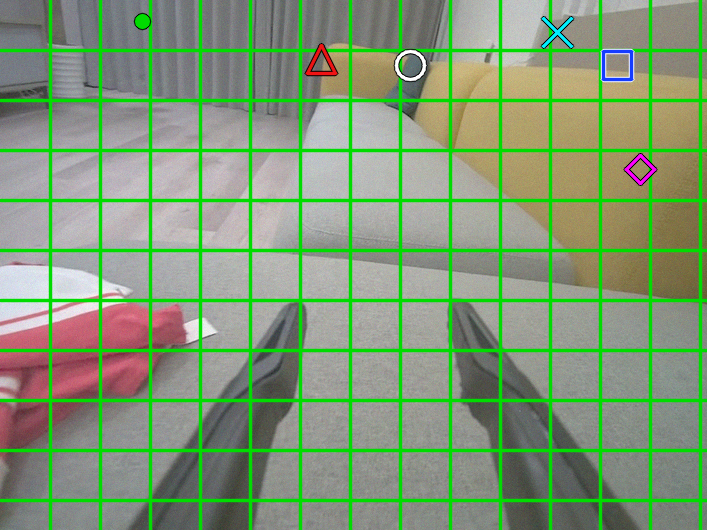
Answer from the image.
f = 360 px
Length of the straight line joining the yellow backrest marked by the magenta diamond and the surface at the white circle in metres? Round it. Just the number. 2.0
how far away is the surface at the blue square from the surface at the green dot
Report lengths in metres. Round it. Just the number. 3.6
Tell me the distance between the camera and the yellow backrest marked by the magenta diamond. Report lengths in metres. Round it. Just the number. 0.6
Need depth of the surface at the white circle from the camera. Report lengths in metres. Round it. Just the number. 2.3
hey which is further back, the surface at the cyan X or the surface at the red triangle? surface at the red triangle
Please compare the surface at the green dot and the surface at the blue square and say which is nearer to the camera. surface at the blue square
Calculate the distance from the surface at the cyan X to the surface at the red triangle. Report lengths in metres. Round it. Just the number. 2.4
